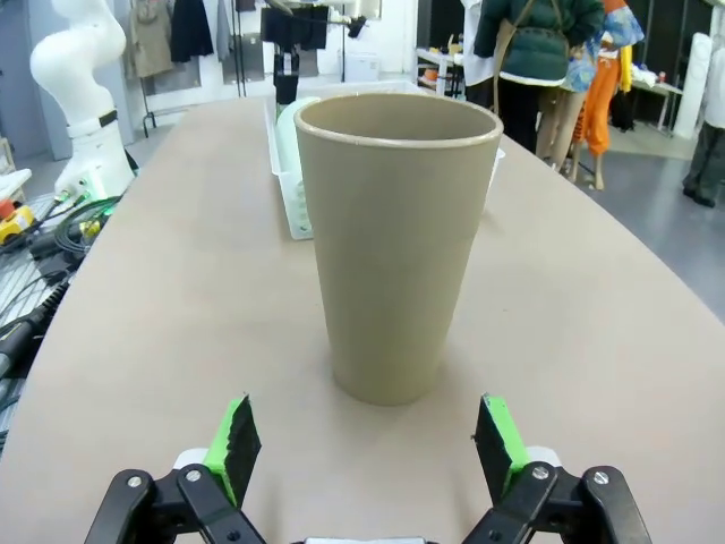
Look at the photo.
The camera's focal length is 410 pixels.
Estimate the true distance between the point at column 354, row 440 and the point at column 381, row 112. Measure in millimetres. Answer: 175 mm
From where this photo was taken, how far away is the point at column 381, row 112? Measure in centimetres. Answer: 19.6 cm
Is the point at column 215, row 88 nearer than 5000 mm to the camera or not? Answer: Yes
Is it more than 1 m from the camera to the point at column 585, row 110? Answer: Yes
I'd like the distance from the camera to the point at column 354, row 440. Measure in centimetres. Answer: 21.7 cm
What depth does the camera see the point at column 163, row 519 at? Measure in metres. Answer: 0.084 m
